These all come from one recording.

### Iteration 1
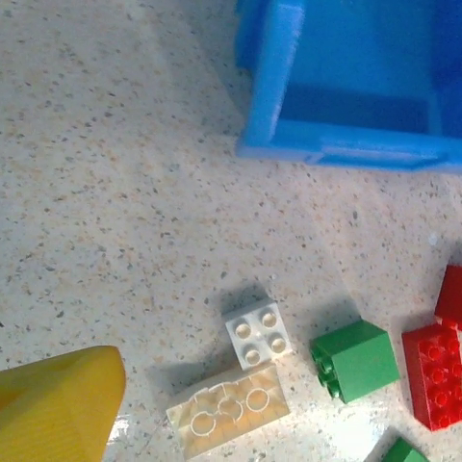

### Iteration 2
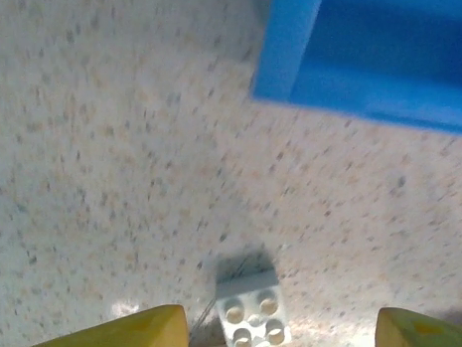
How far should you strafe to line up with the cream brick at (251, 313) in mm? 13 to the left
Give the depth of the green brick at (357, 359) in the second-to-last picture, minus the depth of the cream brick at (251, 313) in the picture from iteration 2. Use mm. 37
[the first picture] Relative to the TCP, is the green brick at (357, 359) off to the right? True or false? True
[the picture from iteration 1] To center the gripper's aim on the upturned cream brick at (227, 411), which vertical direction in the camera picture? down
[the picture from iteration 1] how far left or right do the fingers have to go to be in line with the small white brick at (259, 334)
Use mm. 19 to the left
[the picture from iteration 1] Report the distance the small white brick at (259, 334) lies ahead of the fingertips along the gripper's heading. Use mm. 97
